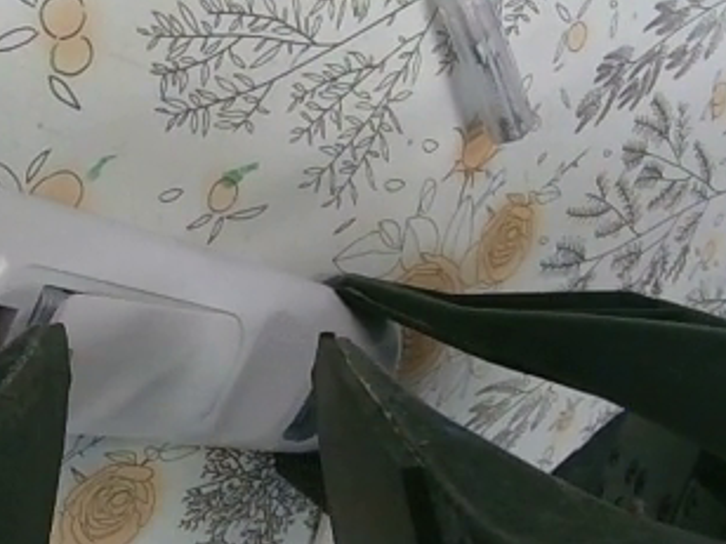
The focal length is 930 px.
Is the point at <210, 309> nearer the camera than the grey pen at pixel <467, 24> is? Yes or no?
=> yes
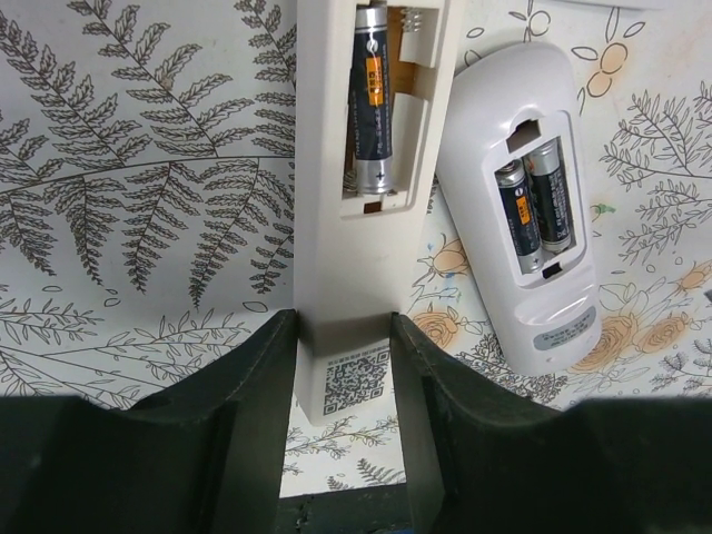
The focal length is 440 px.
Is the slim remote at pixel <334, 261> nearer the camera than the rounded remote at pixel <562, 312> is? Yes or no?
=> yes
